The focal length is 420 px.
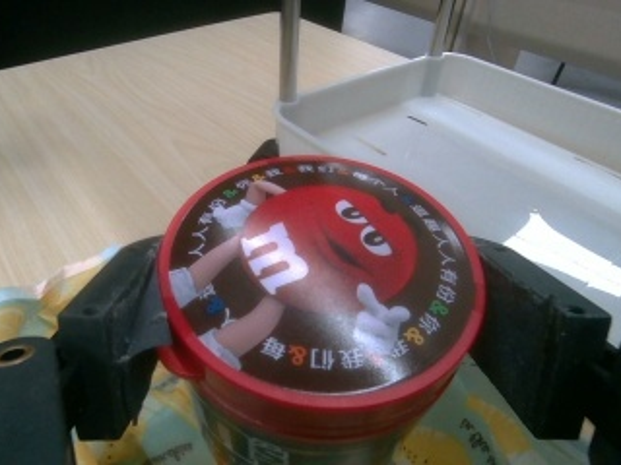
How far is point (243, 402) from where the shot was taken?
0.066 m

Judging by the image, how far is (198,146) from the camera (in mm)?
389

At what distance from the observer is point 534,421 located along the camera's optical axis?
2.99 inches

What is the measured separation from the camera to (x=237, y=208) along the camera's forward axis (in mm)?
90

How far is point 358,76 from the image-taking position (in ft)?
1.116

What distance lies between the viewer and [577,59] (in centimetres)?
147.8

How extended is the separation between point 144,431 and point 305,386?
0.479 feet

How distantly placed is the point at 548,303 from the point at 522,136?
0.336 meters

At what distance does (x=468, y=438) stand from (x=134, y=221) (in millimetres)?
253

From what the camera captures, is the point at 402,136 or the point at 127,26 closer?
the point at 402,136

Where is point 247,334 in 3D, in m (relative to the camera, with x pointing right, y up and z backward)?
(-0.011, -0.017, -0.069)

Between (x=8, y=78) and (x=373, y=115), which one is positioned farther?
(x=8, y=78)

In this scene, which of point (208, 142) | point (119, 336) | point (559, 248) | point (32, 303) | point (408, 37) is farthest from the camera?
point (408, 37)

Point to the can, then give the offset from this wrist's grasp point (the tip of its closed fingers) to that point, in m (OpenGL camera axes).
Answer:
(321, 291), offset (0.003, -0.004, 0.037)

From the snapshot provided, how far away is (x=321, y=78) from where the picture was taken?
0.520 metres

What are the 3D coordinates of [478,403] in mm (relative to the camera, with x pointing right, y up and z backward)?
(63, -65, -165)

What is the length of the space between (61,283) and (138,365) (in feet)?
0.516

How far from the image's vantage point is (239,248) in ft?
0.268
